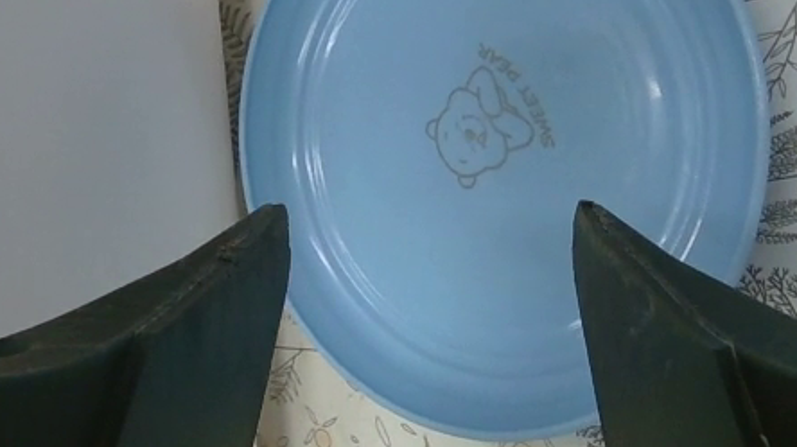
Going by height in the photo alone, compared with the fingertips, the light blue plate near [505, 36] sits higher.
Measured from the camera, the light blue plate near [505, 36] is 24 cm away.
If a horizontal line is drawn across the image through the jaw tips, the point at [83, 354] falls below it.
